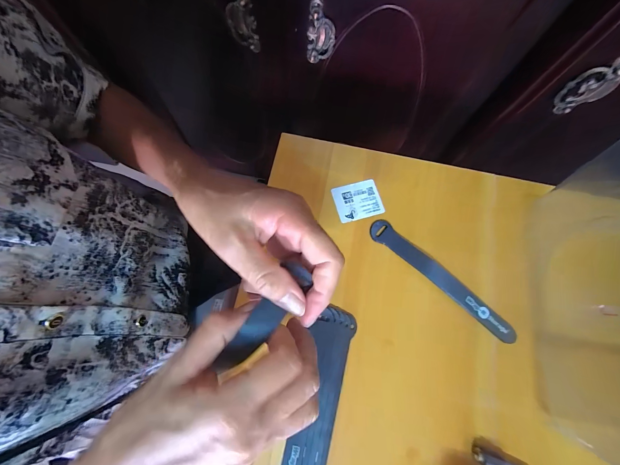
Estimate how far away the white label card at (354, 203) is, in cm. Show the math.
Endpoints: (335, 207), (379, 195)
Physical size ≈ 6.0 cm
Apparent size = √((379 - 335)² + (207 - 195)²) = 46 px
Focal length ≈ 270 px
Distance from the camera = focal length × physical size / apparent size = 270 × 6.0 / 46 = 35.2 cm
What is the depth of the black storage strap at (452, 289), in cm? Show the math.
Endpoints: (371, 224), (516, 339)
Physical size ≈ 22.2 cm
Apparent size = √((516 - 371)² + (339 - 224)²) = 185 px
Distance from the camera = focal length × physical size / apparent size = 270 × 22.2 / 185 = 32.4 cm
